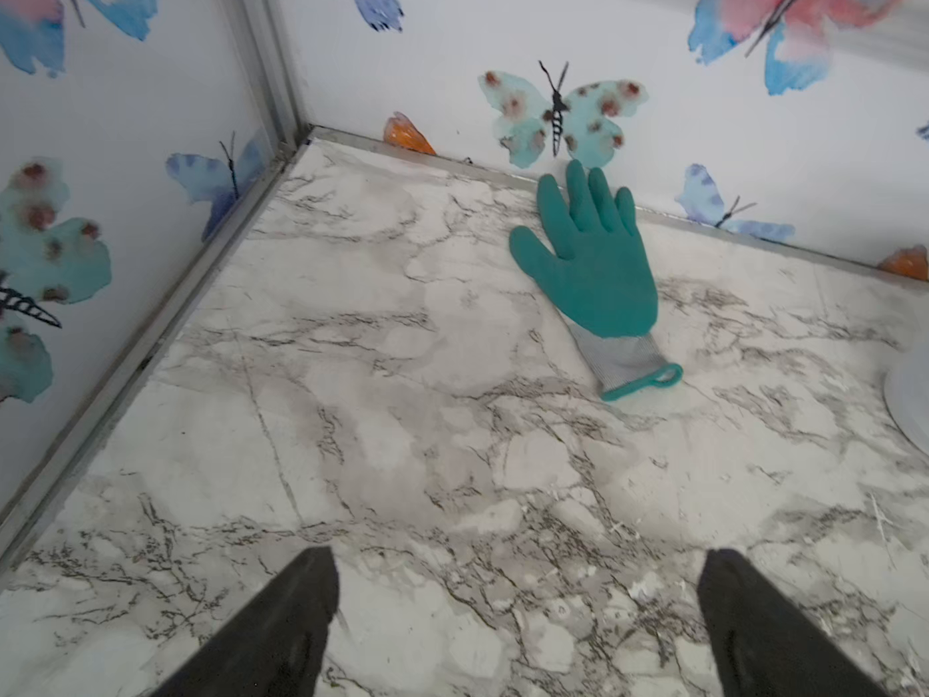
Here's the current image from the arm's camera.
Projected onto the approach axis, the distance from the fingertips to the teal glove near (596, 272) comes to 11.5 inches.
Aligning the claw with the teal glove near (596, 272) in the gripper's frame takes 2.7 inches to the right and 2.2 inches down.
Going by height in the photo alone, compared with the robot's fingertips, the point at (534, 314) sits higher.
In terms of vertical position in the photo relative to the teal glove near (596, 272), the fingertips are further down.
